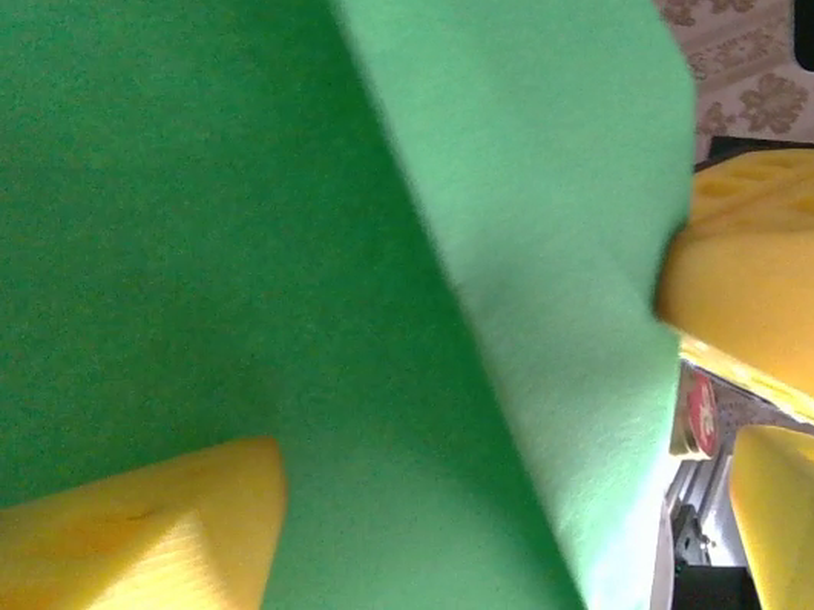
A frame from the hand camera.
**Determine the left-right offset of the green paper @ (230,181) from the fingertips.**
left 40 mm

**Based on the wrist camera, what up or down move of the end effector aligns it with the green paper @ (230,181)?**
up 42 mm

